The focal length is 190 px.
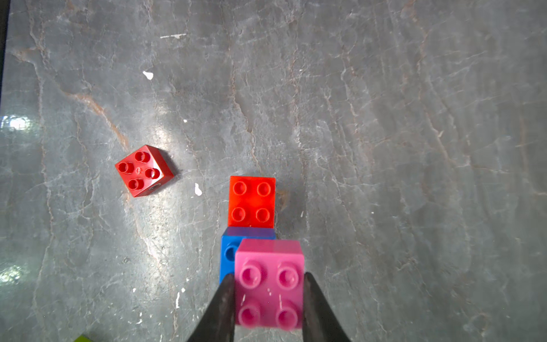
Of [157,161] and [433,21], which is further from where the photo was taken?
[433,21]

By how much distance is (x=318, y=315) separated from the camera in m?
0.067

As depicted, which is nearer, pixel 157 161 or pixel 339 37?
pixel 157 161

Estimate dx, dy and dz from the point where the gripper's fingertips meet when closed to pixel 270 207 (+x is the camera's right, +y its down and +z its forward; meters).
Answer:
(0.001, -0.027, 0.035)

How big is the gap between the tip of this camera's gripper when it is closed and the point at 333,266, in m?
0.119

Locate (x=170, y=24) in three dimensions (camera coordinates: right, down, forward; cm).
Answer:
(-9.8, -13.7, 19.2)

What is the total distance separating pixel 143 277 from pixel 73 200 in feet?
0.311

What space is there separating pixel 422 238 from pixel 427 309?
65mm

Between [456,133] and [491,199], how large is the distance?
2.92 inches

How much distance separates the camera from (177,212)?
0.184 meters

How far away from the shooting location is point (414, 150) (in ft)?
0.650

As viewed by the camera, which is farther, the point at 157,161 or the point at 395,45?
the point at 395,45

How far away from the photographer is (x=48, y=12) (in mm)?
187

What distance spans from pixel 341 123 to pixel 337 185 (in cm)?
5.9

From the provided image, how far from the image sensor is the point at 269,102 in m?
0.193

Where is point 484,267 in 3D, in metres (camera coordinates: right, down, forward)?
(0.222, 0.093, 0.196)

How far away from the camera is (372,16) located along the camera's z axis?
20.3cm

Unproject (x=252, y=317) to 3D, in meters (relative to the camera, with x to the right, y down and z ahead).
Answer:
(-0.007, 0.061, 0.085)

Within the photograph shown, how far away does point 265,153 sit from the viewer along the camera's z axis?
19.1cm

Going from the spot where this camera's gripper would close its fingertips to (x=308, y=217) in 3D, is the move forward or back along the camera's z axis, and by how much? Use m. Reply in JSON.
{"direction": "forward", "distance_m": 0.095}

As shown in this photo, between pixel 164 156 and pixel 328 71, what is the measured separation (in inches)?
7.21

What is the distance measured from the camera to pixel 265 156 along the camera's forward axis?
19.1cm

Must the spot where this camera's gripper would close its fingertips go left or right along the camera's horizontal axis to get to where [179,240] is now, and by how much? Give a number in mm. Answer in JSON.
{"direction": "left", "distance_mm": 86}

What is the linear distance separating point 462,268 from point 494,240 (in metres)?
0.044

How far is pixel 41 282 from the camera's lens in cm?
17.6
